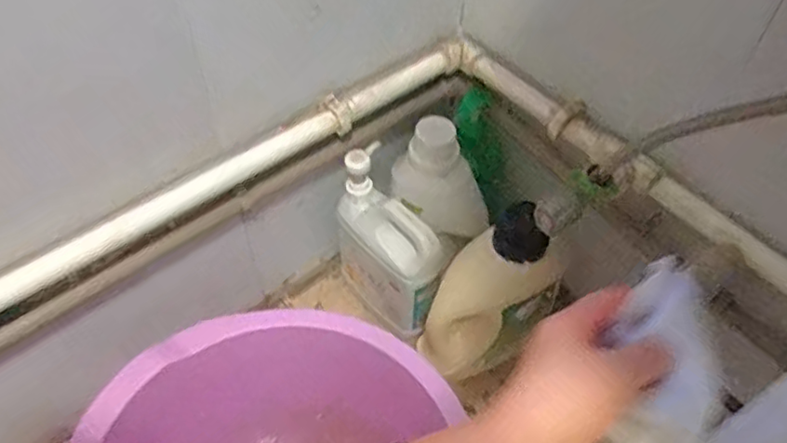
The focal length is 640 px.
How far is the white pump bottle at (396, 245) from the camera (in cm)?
74.3
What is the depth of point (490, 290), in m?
0.683
